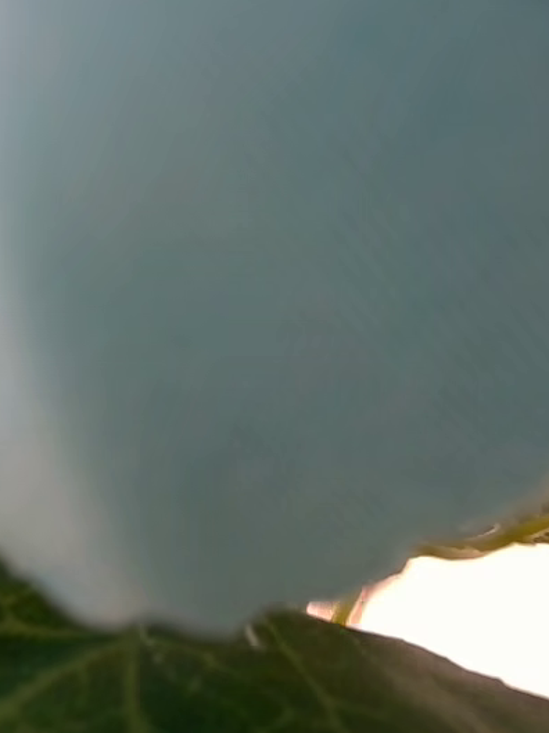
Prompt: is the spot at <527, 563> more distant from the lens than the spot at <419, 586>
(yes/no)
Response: no

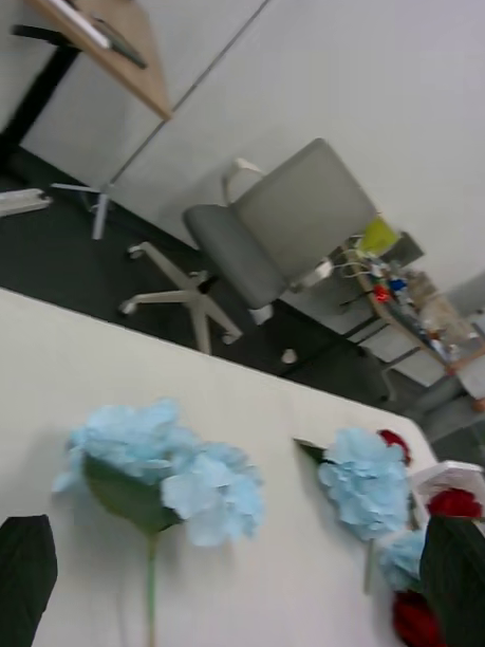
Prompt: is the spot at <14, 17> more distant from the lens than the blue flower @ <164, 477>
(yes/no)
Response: yes

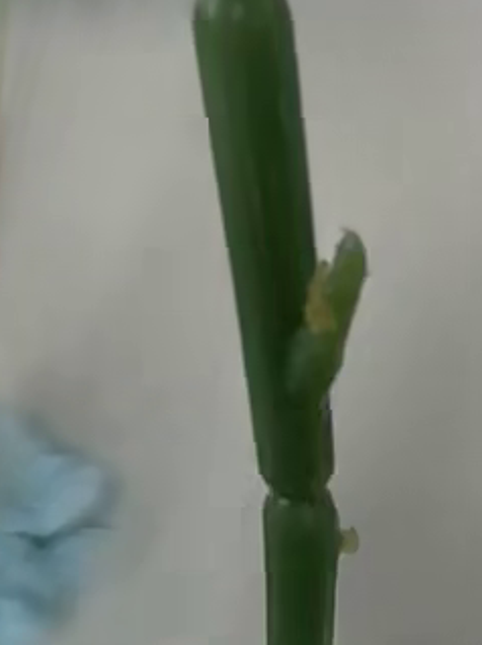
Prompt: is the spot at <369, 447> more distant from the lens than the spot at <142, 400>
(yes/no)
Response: no

